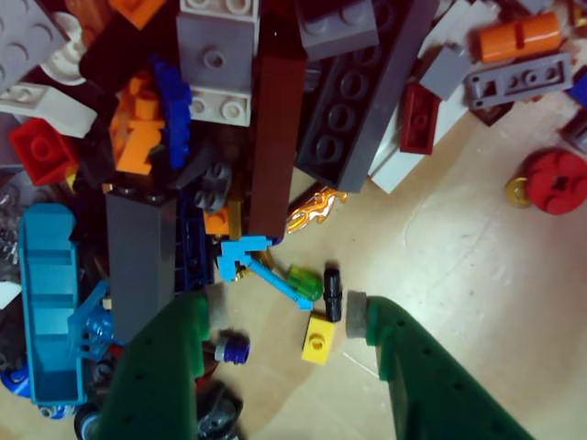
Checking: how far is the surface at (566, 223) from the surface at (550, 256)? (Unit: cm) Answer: 1.7 cm
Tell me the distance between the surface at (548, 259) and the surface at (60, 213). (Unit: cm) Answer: 23.3 cm
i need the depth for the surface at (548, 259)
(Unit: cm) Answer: 15.7 cm
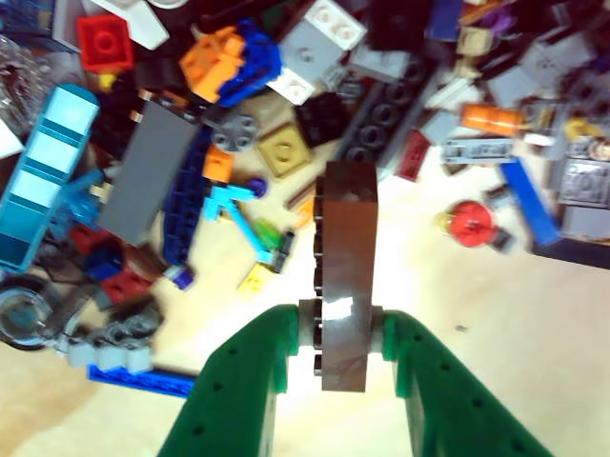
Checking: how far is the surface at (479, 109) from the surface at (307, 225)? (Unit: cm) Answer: 11.7 cm
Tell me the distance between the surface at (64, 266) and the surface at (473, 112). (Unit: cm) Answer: 25.6 cm
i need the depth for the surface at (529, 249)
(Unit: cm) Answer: 21.3 cm
